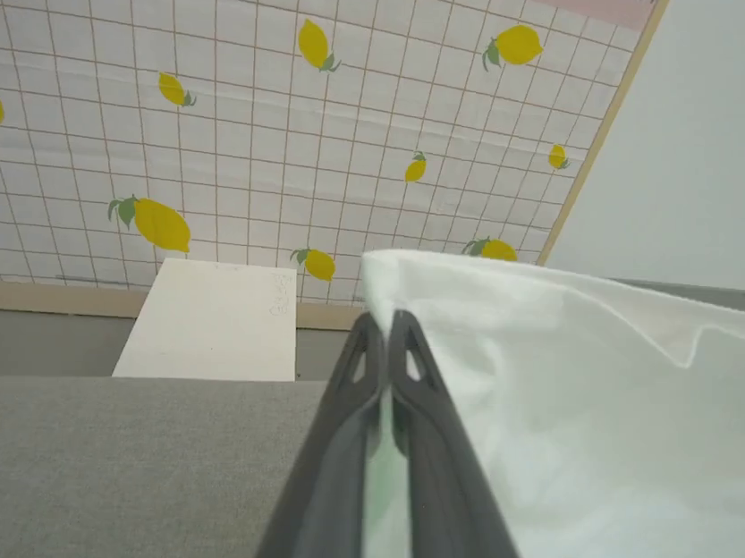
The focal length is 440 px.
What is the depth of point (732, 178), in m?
1.033
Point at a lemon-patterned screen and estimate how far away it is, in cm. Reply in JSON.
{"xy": [206, 123], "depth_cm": 62.8}
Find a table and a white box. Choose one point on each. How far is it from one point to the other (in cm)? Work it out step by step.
Table: at (28, 490), depth ≈ 20.8 cm
White box: at (210, 321), depth ≈ 65.3 cm
Gap in the image plane ≈ 9.3 cm
Depth gap = 65.3 - 20.8 = 44.5 cm
Straight-line distance = sqrt(gap in the image plane^2 + depth gap^2) = sqrt(9.3^2 + 44.5^2) = 45.5 cm
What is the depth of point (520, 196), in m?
0.770
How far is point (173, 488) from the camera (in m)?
0.222
